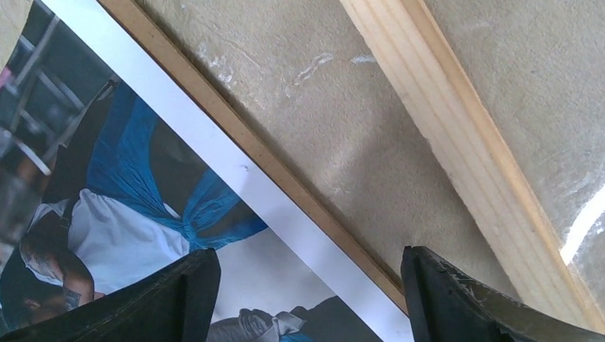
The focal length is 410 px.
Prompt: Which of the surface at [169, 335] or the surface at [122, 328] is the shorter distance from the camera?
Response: The surface at [122, 328]

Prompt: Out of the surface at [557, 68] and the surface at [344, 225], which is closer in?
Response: The surface at [557, 68]

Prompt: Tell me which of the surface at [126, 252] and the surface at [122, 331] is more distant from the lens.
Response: The surface at [126, 252]

